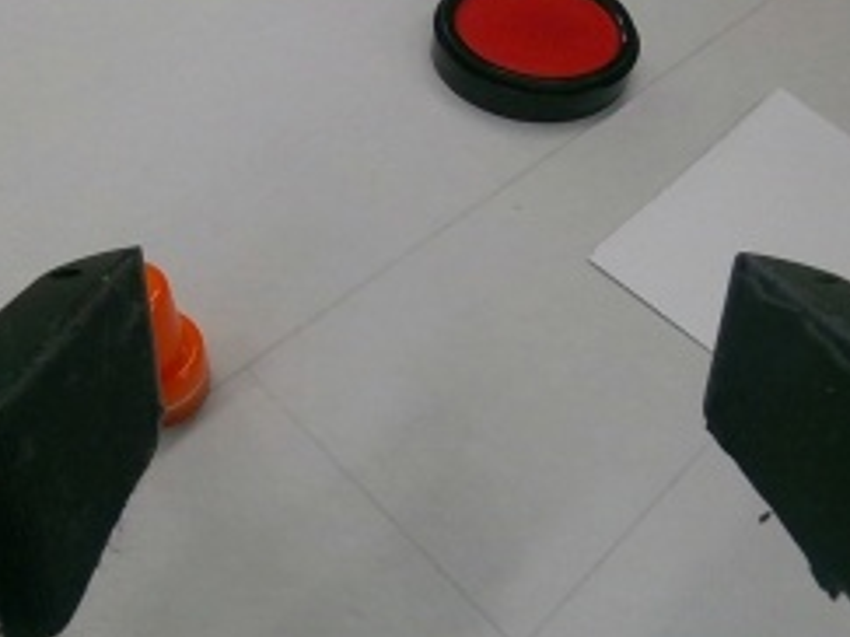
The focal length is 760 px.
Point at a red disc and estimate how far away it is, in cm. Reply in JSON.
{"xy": [529, 26], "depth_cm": 25.1}
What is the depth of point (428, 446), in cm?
18.0
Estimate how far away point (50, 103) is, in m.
0.237
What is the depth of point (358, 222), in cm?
21.7
